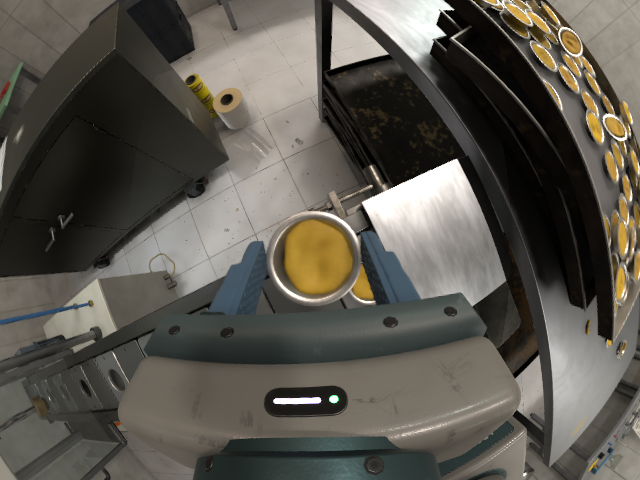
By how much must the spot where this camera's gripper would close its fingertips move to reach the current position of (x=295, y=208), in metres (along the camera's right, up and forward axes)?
(-0.115, 0.160, 1.016)

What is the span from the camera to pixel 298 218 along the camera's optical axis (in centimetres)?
16.2

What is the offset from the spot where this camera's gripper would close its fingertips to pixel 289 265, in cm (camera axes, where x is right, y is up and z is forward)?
(-1.6, -1.1, -0.1)

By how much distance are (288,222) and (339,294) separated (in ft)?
0.194

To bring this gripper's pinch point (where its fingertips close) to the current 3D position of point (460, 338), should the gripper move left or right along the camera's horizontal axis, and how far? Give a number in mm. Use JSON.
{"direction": "right", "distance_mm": 46}

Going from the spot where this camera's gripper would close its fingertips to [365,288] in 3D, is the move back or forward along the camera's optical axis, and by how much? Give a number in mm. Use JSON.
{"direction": "forward", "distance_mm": 153}

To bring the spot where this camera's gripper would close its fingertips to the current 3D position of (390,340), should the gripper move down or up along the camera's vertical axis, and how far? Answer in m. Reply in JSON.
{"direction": "down", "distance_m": 0.022}

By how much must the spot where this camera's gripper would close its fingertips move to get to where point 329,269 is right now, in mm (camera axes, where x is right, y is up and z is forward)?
(11, -13, -1)

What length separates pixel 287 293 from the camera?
0.161 metres

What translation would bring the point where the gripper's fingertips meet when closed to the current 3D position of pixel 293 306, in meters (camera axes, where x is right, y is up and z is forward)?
(-0.031, -0.084, 0.157)

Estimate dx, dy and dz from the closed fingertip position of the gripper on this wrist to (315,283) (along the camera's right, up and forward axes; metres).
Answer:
(0.002, -0.023, -0.001)

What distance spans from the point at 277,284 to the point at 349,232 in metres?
0.060

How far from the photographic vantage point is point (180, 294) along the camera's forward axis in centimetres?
117.2

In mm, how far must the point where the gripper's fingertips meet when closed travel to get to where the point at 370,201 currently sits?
151

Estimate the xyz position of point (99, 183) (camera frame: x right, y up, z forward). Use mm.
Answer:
(-803, 206, 613)

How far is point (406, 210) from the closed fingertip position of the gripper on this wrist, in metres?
0.173

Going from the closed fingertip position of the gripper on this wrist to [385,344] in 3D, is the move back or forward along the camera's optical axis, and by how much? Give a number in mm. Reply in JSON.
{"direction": "back", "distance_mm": 103}

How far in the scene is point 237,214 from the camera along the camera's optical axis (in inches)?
46.57

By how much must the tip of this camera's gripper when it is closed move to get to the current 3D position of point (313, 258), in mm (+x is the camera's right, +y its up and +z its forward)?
(0, -6, 1)

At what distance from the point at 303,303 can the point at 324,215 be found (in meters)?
0.061
